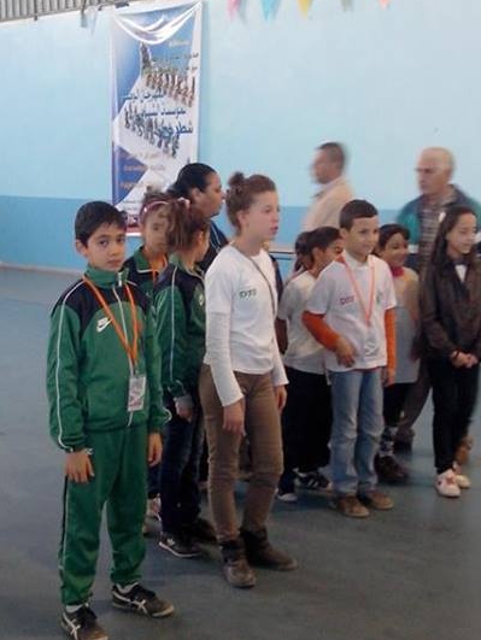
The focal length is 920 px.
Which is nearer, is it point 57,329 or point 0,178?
point 57,329

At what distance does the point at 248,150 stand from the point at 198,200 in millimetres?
6515

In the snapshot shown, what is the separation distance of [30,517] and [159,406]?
1199 mm

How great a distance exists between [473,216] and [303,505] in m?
1.35

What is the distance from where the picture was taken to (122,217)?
8.29 ft

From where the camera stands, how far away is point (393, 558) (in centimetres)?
317

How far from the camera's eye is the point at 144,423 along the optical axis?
2611mm

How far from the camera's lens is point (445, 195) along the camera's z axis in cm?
422

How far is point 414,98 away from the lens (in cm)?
852

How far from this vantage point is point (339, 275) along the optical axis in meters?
3.51

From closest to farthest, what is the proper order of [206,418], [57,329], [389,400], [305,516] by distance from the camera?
1. [57,329]
2. [206,418]
3. [305,516]
4. [389,400]

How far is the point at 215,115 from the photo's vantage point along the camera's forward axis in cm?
1010

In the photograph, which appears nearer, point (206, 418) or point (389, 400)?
point (206, 418)

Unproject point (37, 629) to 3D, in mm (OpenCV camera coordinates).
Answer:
(-588, 899, 2639)

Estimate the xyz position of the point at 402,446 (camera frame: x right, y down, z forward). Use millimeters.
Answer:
(794, 623, 4507)

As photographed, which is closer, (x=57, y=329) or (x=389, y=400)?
(x=57, y=329)

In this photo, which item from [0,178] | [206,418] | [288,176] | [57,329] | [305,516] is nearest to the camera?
[57,329]

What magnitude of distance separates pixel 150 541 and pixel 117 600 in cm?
60

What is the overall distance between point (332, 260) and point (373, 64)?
5.63 metres

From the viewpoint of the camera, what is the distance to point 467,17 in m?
8.13

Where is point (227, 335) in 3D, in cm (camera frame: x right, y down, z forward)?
(-4, 5, 283)

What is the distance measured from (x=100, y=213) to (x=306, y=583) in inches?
54.1

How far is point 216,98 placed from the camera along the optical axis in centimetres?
1008
